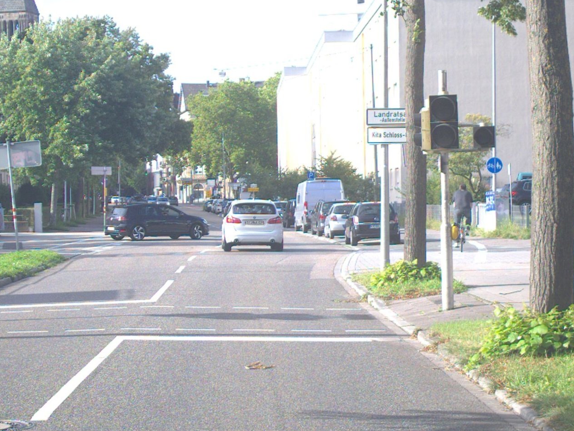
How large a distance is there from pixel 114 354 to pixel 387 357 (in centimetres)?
296

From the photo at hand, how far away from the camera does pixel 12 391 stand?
13.3 metres

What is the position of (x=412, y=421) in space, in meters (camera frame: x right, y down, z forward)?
(0.92, 1.50, 11.48)

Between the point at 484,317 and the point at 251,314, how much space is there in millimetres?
3951

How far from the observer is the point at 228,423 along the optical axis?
1137cm

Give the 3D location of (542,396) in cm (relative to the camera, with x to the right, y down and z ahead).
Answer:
(197, 139, 1208)

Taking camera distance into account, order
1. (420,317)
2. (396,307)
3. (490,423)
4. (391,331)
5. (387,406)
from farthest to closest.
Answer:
1. (396,307)
2. (420,317)
3. (391,331)
4. (387,406)
5. (490,423)

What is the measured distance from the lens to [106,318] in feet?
73.7

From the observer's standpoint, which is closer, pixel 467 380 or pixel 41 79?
pixel 467 380

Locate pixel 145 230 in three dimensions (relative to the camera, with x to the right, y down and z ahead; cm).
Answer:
(-541, 57, 5972)

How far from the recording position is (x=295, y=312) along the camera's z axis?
77.9 ft

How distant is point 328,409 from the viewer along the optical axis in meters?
12.1

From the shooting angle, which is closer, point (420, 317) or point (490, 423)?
point (490, 423)

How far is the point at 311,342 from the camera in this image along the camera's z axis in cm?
1858

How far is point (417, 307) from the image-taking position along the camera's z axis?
23863mm

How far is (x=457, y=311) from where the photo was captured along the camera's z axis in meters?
21.5

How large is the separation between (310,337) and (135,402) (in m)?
7.04

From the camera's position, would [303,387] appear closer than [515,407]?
No

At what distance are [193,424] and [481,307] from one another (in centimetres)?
1169

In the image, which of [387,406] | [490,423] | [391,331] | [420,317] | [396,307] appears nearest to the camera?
[490,423]

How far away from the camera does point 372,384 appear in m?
14.1

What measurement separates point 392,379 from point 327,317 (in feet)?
27.2

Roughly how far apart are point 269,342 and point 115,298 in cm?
946
